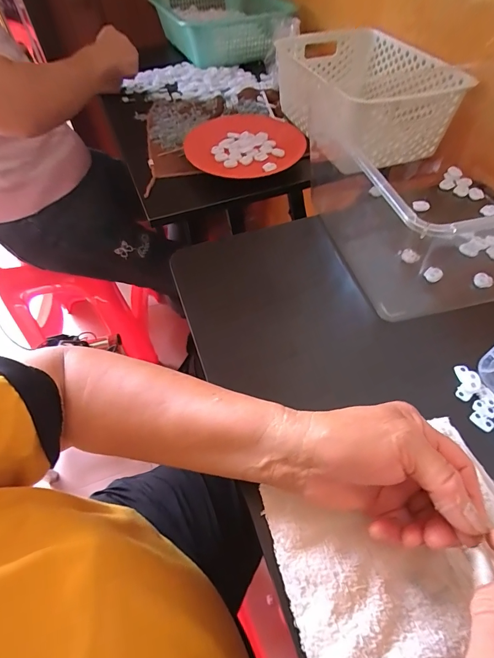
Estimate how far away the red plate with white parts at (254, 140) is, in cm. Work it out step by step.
Opposite edges: (183, 145), (307, 145)
Real size ≈ 20.9 cm
Apparent size = 307 - 183 = 124 px
Focal length ≈ 360 px
Distance = focal length · real size / apparent size = 360 · 20.9 / 124 = 60.7 cm
